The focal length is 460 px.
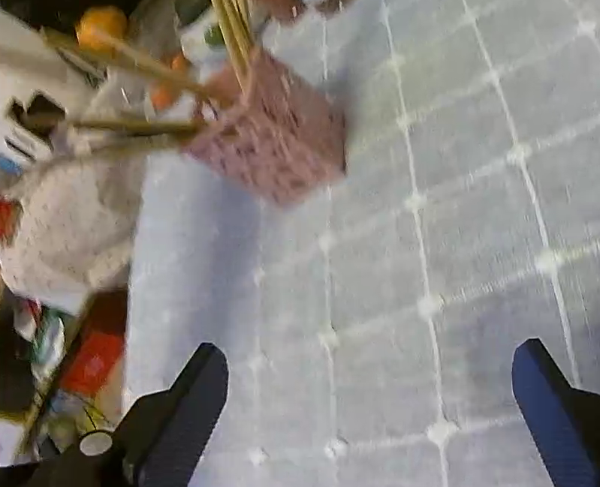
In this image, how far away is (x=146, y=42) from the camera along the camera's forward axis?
0.623 metres

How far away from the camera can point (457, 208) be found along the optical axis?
257mm

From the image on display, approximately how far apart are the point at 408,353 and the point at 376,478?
0.073m

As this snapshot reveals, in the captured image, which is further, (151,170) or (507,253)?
(151,170)

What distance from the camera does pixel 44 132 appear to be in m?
0.756

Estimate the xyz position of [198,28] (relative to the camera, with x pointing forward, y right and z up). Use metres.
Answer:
(0.532, -0.136, 0.269)

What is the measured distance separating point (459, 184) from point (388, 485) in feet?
0.585

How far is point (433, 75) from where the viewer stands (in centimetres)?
31.2

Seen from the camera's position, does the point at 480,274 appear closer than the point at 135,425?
No

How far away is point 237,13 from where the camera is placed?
0.290 meters

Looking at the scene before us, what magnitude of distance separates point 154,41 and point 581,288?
0.663 m

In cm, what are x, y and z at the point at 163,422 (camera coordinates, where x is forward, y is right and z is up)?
(8.6, -2.8, -3.6)

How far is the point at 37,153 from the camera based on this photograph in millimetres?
728

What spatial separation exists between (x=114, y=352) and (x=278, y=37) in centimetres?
102.2

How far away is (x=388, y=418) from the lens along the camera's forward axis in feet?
0.779

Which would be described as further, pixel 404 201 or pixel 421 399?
pixel 404 201

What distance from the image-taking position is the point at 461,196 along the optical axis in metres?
0.258

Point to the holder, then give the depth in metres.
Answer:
(274, 133), 0.306 metres
